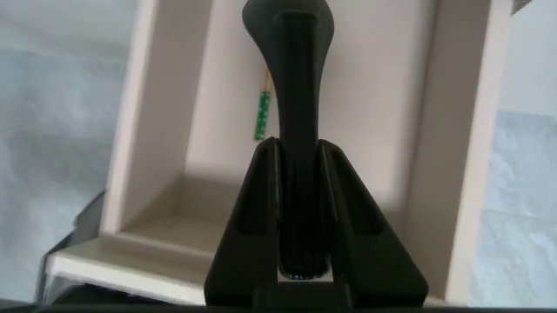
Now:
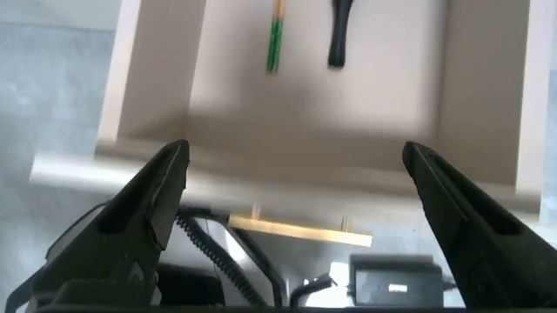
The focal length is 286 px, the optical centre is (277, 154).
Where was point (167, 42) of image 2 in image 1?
[161, 134]
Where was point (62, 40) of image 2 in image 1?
[76, 62]
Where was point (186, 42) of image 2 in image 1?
[180, 122]
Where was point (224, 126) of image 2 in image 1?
[215, 190]
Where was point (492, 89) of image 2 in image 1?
[444, 193]
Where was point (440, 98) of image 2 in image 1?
[412, 172]
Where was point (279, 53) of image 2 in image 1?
[266, 124]
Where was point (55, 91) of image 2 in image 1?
[71, 111]
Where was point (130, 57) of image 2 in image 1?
[127, 168]
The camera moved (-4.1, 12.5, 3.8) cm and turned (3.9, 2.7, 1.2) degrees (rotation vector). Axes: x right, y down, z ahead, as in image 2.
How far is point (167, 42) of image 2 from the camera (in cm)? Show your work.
Same point in image 1: (161, 134)
Lens distortion: small
Without the rotation = (161, 134) rotated by (-3.9, -2.7, -1.2) degrees = (145, 156)
Parallax in y = 156 - 42 = 114 px
Pixels from centre = 156 - 154 = 2 px
Depth = (focal length * move down - pixels from centre * move ahead) / parallax = (286 * 12.5 - 2 * 3.8) / 114 = (3575 - 7.6) / 114 = 3567.4 / 114 = 31.3 cm
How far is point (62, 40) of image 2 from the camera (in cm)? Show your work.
Same point in image 1: (76, 62)
Lens distortion: small
Without the rotation = (76, 62) rotated by (-3.9, -2.7, -1.2) degrees = (58, 85)
Parallax in y = 85 - 40 = 45 px
Pixels from centre = 85 - 154 = -69 px
Depth = (focal length * move down - pixels from centre * move ahead) / parallax = (286 * 12.5 - (-69) * 3.8) / 45 = (3575 - (-262.2)) / 45 = 3837.2 / 45 = 85.3 cm
